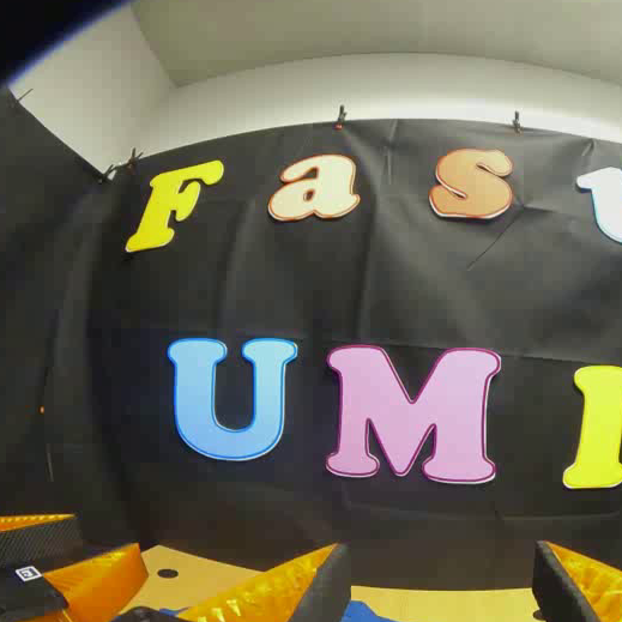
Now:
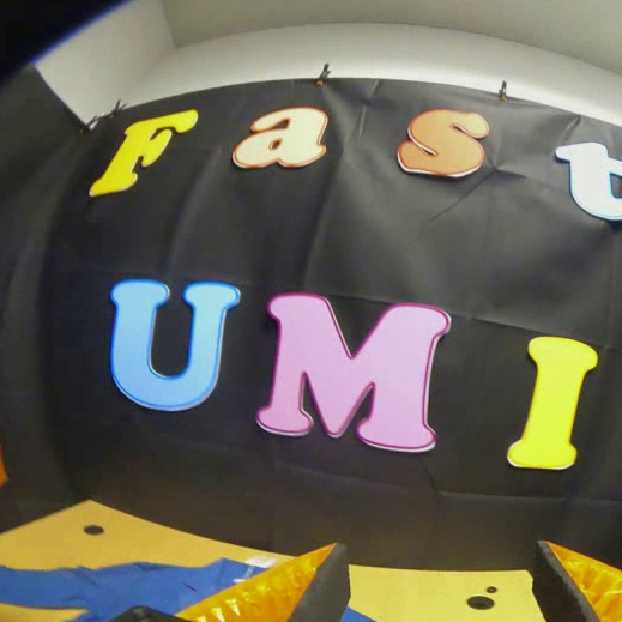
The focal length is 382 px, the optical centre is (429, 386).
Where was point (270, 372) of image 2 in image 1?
[335, 420]
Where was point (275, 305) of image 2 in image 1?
[333, 357]
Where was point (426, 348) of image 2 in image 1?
[480, 388]
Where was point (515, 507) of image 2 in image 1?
[573, 525]
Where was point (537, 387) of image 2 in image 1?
[585, 414]
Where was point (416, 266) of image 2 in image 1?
[462, 309]
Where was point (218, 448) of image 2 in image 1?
[289, 493]
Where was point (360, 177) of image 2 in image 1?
[397, 225]
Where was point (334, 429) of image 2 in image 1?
[401, 469]
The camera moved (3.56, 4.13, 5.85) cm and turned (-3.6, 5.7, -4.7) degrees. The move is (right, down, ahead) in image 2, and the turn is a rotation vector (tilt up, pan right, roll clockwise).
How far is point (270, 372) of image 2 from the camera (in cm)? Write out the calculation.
Same point in image 1: (335, 420)
Lens distortion: too large to triangulate
Depth by eye ≈ 70.7 cm
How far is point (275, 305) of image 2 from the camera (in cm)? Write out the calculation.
Same point in image 1: (333, 357)
Lens distortion: too large to triangulate
Depth by eye ≈ 70.1 cm
